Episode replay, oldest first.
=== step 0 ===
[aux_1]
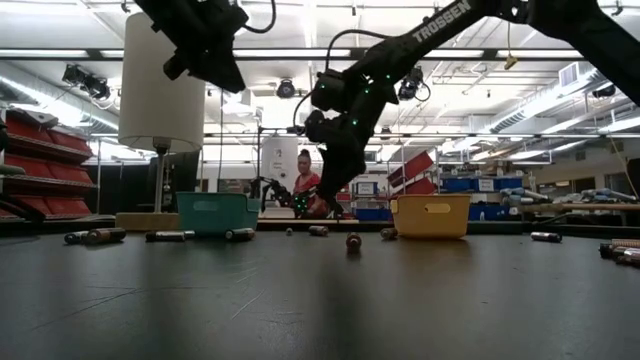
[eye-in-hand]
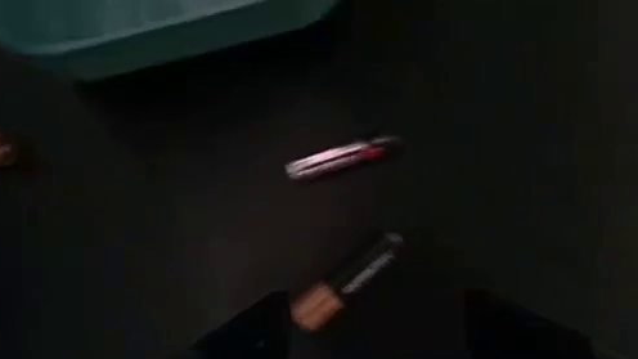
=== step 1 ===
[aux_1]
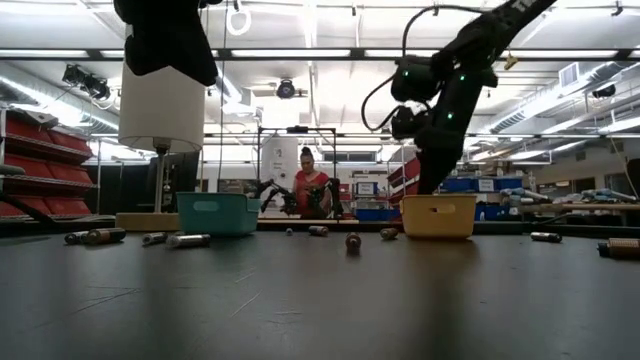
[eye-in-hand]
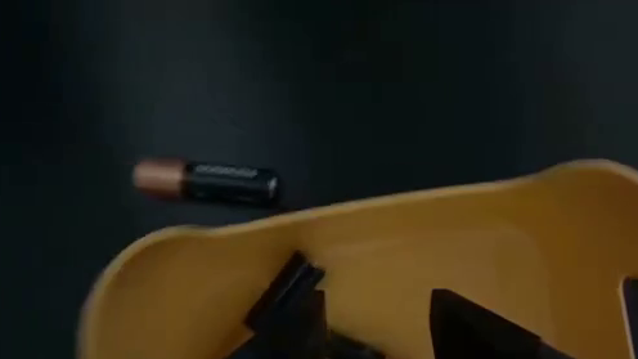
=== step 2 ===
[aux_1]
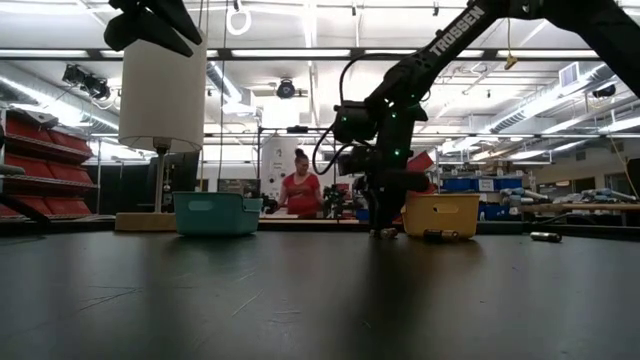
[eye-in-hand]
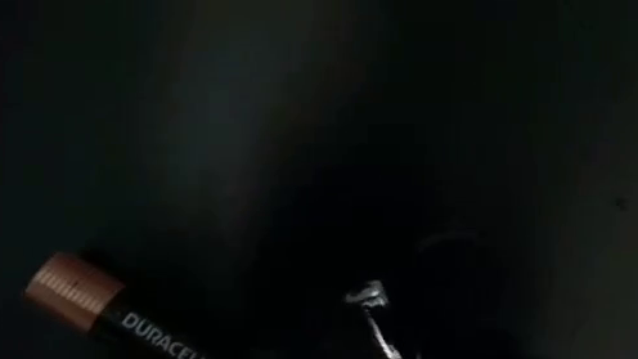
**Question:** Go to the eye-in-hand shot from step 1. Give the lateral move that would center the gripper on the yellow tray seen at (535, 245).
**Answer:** Laterally, the yellow tray seen at (535, 245) lies away from the gripper tips by 6.2cm to the right.

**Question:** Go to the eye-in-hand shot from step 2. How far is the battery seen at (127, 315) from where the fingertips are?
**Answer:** Measured at the fingertips, my distance to the battery seen at (127, 315) is 5.9cm.

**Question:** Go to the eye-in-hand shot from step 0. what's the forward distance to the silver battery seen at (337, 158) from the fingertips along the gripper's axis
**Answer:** The along-axis distance from the fingertips to the silver battery seen at (337, 158) works out to 8.1cm.

